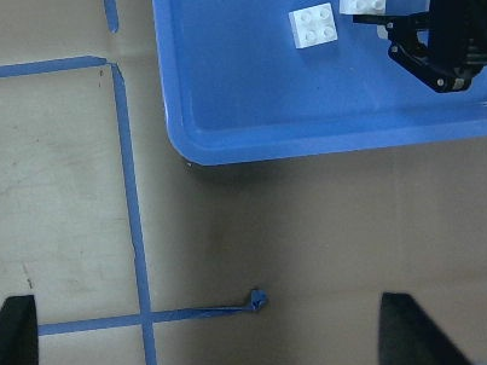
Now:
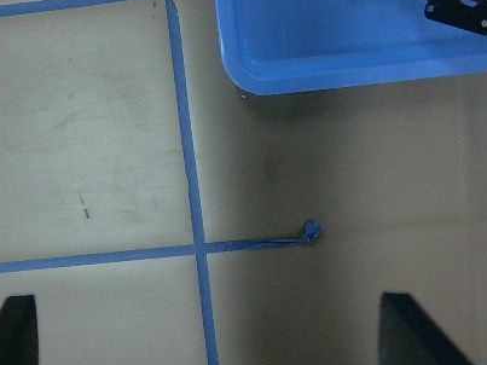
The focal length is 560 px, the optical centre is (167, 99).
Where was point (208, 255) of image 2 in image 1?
[154, 325]
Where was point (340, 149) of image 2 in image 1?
[284, 216]
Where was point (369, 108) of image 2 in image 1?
[311, 176]
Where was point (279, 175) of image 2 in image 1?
[225, 243]
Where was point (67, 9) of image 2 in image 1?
[12, 76]
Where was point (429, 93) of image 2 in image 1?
[368, 162]
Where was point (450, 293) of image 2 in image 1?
hidden
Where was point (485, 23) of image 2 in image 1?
moved
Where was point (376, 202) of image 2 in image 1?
[319, 269]
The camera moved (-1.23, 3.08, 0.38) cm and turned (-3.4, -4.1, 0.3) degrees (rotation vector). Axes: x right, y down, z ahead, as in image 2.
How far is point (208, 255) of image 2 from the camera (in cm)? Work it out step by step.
In image 1: (154, 325)
Lens distortion: small
With the camera's turn undone = (154, 325) rotated by (3.4, 4.1, -0.3) degrees = (195, 287)
Disparity in y = 287 − 255 = 32 px
Pixels from centre = 287 − 99 = 188 px
Depth = (focal length × move down − pixels from centre × move ahead) / disparity = (560 × 3.08 − 188 × 0.38) / 32 = (1724.8 − 71.44) / 32 = 1653.36 / 32 = 51.7 cm
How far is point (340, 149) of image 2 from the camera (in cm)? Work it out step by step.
In image 1: (284, 216)
Lens distortion: small
With the camera's turn undone = (284, 216) rotated by (3.4, 4.1, -0.3) degrees = (326, 183)
Disparity in y = 183 − 149 = 34 px
Pixels from centre = 183 − 99 = 84 px
Depth = (focal length × move down − pixels from centre × move ahead) / disparity = (560 × 3.08 − 84 × 0.38) / 34 = (1724.8 − 31.92) / 34 = 1692.88 / 34 = 49.8 cm
